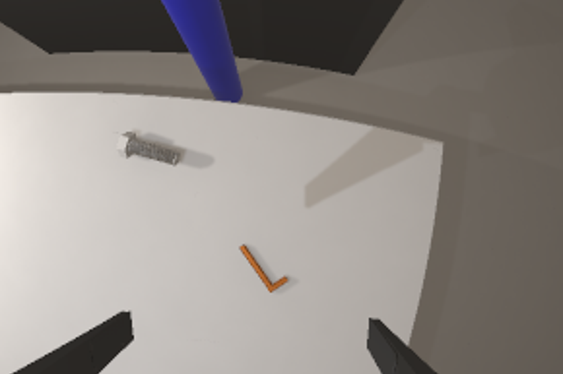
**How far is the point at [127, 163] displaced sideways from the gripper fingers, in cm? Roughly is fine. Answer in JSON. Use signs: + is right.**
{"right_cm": -16}

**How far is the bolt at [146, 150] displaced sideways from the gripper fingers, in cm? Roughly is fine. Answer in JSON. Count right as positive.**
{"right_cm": -13}

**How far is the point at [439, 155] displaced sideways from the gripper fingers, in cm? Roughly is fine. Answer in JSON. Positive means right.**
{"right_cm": 20}

